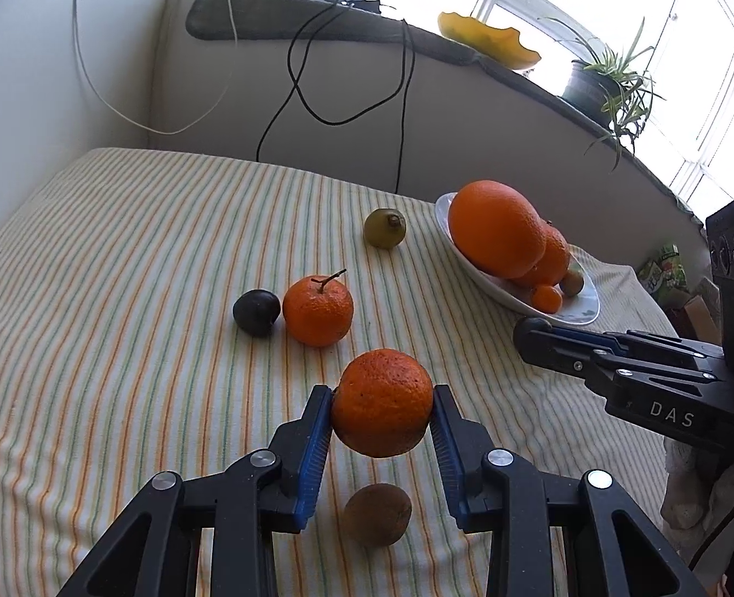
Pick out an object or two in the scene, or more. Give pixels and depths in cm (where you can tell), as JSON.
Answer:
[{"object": "potted plant", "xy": [608, 86]}, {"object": "stemmed mandarin", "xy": [318, 309], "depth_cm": 16.2}, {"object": "green fruit", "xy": [384, 227], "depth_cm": 24.6}, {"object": "small brown fruit", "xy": [379, 514], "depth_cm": 10.2}, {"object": "rough-skinned mandarin", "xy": [383, 421], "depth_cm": 9.7}, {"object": "dark plum", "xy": [257, 312], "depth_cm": 16.5}]

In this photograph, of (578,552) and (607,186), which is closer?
(578,552)

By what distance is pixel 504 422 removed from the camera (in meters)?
0.173

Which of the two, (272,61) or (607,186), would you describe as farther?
(607,186)

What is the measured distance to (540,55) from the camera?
1.260 ft

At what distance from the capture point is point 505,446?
0.525ft

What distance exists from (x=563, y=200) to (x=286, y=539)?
69.0 centimetres

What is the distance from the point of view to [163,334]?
15.2cm

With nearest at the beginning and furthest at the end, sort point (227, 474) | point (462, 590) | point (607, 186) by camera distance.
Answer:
point (227, 474)
point (462, 590)
point (607, 186)

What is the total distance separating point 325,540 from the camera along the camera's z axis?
10.6 cm

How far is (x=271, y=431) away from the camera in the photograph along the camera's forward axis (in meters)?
0.136

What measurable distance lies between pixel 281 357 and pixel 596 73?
68.0cm

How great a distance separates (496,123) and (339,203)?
35.0cm

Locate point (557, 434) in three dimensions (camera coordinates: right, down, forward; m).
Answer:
(0.119, 0.085, 0.175)

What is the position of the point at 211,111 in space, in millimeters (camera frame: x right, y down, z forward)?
(-233, -278, 406)

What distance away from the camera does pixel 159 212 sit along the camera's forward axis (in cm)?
21.5

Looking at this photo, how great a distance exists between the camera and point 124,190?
0.222 metres

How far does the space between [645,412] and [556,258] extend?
0.180m
